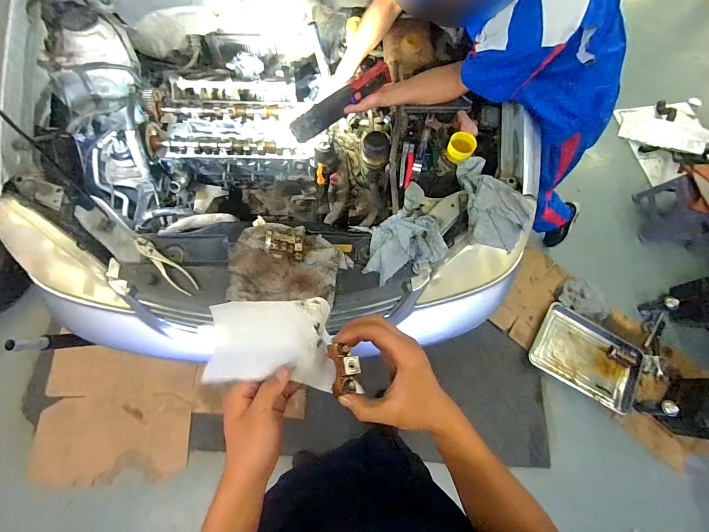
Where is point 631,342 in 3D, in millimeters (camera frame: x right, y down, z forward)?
(1253, 345, 1523)

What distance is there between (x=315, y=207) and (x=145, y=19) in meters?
0.76

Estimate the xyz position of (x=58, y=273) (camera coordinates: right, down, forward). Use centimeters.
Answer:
(-78.1, 1.9, 88.8)

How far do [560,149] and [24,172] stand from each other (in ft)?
4.88

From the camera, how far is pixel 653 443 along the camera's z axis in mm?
1370

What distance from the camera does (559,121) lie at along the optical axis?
0.96 m

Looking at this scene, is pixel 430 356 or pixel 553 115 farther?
pixel 430 356

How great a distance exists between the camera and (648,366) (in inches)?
58.27

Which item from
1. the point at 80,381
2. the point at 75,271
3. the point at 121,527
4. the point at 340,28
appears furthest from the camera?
the point at 80,381

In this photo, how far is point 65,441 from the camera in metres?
1.46

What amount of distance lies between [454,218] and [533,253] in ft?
3.53

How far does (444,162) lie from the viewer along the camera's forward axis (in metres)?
0.92

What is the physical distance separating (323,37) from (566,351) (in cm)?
165.8

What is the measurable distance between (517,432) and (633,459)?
0.44 m

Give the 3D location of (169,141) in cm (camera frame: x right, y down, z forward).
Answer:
(-51.7, -34.8, 94.2)

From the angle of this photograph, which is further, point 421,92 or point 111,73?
point 111,73

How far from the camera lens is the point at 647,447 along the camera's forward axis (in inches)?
53.79

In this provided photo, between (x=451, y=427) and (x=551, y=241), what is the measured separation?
1.59m

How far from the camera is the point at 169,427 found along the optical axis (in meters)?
1.43

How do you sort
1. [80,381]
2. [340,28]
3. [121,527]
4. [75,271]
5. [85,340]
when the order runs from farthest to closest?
[80,381]
[121,527]
[340,28]
[85,340]
[75,271]

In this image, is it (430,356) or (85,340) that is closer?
(85,340)

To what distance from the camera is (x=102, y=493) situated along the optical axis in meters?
1.37

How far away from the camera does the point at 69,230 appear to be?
32.15 inches
